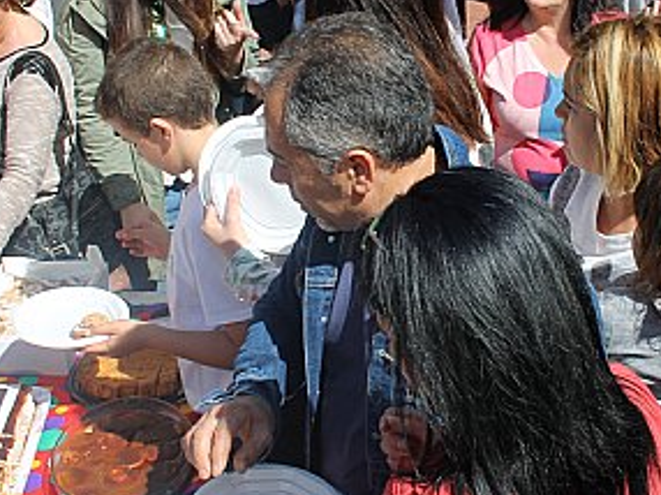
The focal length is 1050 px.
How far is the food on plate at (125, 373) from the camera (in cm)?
275.6
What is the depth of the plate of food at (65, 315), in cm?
287.5
